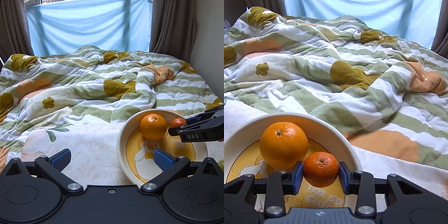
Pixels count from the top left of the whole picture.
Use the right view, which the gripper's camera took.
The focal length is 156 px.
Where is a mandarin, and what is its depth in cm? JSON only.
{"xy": [320, 168], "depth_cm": 12.4}
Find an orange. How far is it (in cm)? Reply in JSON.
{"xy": [284, 145], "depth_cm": 16.2}
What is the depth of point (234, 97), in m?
0.567
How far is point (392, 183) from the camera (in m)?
0.079
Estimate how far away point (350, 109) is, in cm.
39.2
